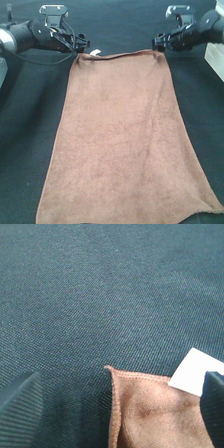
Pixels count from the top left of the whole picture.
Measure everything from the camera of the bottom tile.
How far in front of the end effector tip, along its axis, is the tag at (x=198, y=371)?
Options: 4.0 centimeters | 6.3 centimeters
6.3 centimeters
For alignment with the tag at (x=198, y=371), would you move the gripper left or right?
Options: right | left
right
